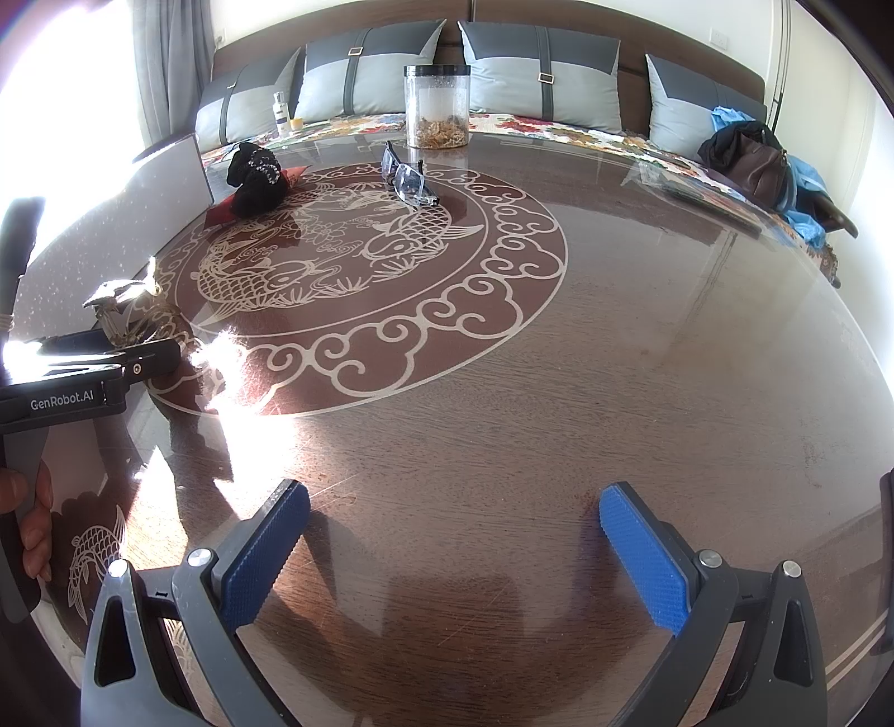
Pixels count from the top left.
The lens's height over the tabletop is 11.4 centimetres.
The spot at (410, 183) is 1.7 centimetres above the tabletop.
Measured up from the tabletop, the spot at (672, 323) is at 0.0 centimetres.
